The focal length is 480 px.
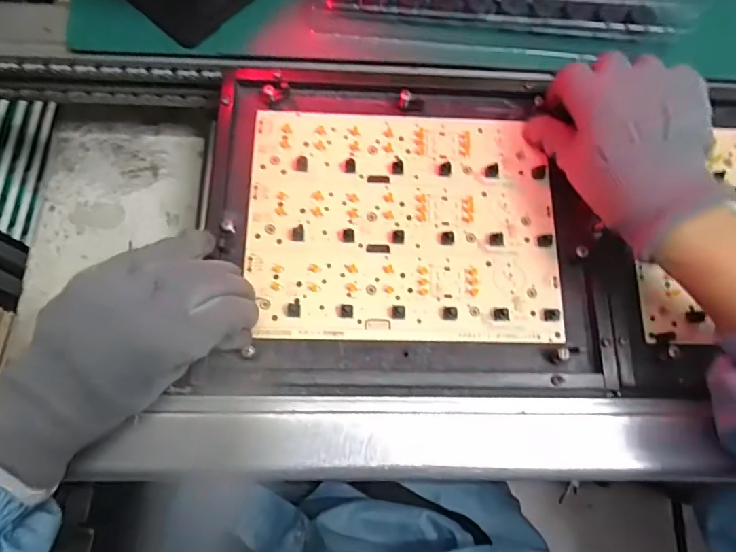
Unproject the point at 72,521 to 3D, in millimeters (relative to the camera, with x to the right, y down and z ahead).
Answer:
(-464, 384, 748)

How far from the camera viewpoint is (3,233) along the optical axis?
573 millimetres

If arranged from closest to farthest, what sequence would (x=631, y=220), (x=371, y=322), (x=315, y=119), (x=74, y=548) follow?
(x=631, y=220), (x=371, y=322), (x=315, y=119), (x=74, y=548)

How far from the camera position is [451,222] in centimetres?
34.2

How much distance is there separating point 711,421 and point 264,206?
0.319 m

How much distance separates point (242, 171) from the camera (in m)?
0.342

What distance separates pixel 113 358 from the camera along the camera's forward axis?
0.751 feet

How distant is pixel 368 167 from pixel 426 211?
0.054m

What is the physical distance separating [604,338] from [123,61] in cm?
40.1

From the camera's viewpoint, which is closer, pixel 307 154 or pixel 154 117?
pixel 307 154

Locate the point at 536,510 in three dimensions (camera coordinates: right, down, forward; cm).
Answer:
(35.5, 49.5, 100.9)

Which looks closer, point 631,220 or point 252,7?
point 631,220

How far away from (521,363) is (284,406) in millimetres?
157

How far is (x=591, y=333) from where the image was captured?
1.049ft

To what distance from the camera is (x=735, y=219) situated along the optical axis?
10.20 inches

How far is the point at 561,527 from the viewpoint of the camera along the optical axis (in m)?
0.961

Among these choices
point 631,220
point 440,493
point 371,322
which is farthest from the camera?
point 440,493

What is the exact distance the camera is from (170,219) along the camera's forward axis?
0.441 m

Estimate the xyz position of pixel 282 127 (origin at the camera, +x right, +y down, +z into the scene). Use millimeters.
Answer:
(-63, -110, 353)

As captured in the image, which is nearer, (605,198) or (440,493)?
(605,198)

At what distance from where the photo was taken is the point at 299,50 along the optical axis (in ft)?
1.193

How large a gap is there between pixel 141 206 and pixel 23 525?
276 mm

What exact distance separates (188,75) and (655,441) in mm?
427
